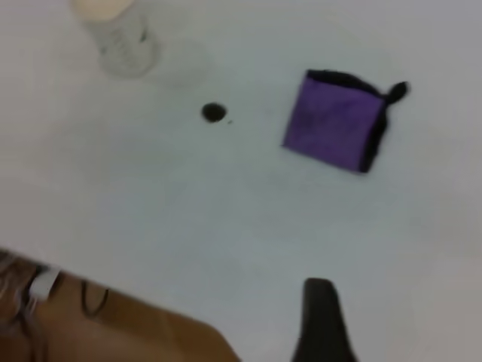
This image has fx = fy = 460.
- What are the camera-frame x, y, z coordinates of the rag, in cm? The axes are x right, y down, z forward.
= (12.3, -6.8, 55.8)
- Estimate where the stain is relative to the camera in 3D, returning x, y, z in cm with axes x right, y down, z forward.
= (-3.0, -9.4, 59.5)
